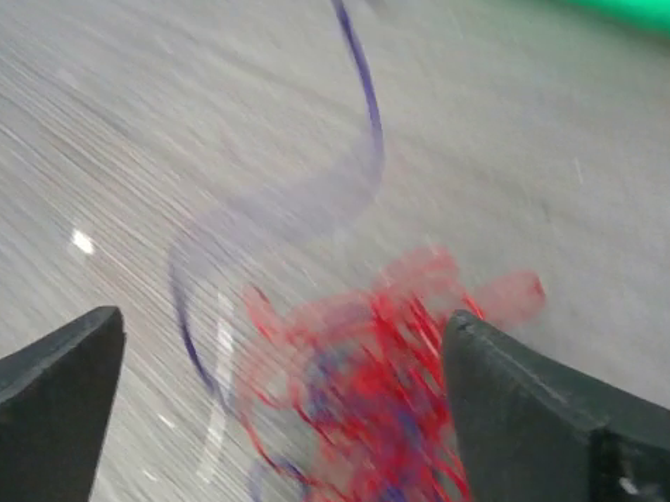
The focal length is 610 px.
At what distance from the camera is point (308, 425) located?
0.24m

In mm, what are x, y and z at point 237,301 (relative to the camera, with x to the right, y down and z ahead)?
(-44, 23, 272)

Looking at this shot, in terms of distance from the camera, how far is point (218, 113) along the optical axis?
31.8 centimetres

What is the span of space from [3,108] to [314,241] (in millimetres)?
253

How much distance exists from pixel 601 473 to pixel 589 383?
2.4cm

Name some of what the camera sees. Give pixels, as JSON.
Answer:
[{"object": "purple cable", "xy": [373, 116]}]

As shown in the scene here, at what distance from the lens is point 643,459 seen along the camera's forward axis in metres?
0.07

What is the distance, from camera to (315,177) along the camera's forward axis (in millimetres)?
283

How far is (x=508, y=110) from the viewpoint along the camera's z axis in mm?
265

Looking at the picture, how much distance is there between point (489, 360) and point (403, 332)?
125 millimetres

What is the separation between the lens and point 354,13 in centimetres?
31.3

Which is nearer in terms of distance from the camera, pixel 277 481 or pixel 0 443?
pixel 0 443

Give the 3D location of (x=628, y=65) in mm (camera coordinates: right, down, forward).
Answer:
(119, -75, 255)

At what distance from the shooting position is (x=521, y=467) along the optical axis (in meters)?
0.10

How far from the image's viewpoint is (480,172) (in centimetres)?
25.8

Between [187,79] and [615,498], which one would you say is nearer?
[615,498]

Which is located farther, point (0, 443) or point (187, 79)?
point (187, 79)

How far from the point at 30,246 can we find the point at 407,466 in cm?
23.6
